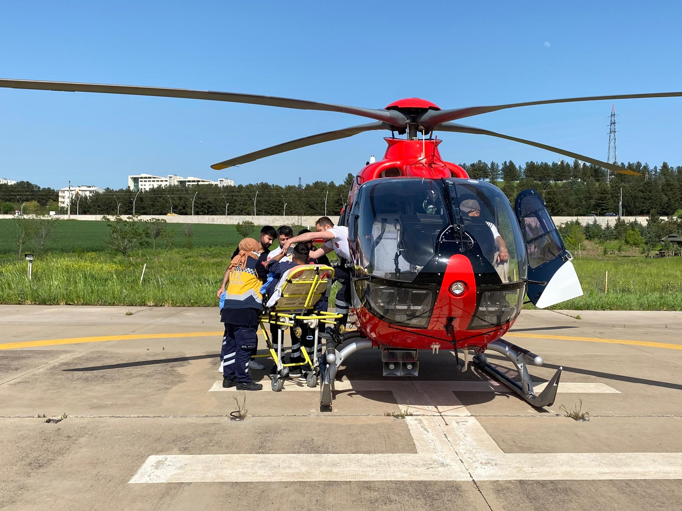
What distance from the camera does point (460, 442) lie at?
5089mm

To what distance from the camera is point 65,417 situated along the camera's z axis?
579 cm

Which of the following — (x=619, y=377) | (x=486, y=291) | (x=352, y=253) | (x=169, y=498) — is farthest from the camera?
(x=619, y=377)

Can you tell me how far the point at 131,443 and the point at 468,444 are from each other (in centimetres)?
275

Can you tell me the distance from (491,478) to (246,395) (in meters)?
3.19

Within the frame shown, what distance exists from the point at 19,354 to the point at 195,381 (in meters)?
3.16

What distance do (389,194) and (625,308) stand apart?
11802 mm

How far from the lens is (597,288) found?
795 inches

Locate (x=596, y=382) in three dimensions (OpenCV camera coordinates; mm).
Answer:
(3167, 1573, 7347)

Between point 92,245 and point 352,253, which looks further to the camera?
point 92,245

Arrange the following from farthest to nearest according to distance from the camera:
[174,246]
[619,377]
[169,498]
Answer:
[174,246]
[619,377]
[169,498]

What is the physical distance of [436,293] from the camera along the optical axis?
527 cm

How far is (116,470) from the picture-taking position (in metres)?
4.48

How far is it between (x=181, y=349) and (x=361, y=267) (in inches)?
177

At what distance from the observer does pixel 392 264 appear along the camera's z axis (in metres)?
5.53

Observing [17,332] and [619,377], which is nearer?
[619,377]

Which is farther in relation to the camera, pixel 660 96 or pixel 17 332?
pixel 17 332

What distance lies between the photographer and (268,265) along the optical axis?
276 inches

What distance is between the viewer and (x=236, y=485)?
165 inches

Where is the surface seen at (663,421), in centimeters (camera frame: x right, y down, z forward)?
(313, 161, 569)

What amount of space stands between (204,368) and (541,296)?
4.36 metres

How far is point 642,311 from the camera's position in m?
15.0

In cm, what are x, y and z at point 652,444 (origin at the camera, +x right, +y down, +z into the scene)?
(264, 161, 499)
